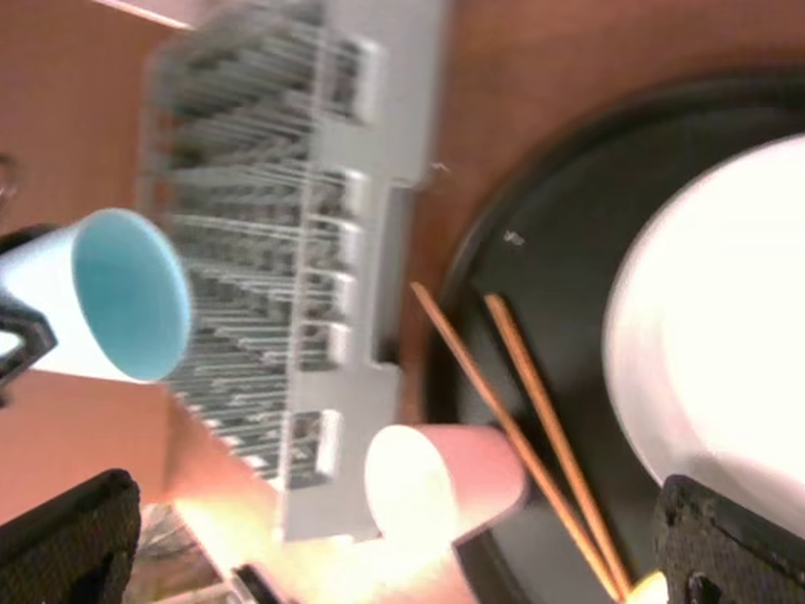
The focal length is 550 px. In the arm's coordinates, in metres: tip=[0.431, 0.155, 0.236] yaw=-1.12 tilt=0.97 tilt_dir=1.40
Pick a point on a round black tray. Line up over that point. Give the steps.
Round black tray: at (545, 244)
Going straight down, the gripper lands at: (794, 402)
Error right in the image ~ -0.134 m
Error up in the image ~ 0.090 m
Image right, in the arm's axes = (cos(yaw), sin(yaw)) = (cos(-1.12), sin(-1.12)) = (0.436, -0.900)
Image up, in the arm's axes = (-sin(yaw), cos(yaw)) = (0.900, 0.436)
Move = error right * image right + error up * image up = -0.134 * (0.436, -0.900) + 0.090 * (0.900, 0.436) = (0.023, 0.160) m
New position = tip + move = (0.431, 0.155) + (0.023, 0.160) = (0.454, 0.315) m
Distance to move = sqrt(0.023**2 + 0.160**2) = 0.162 m
Lined up before moving (within 0.02 m)? 0.162 >= 0.02, so no
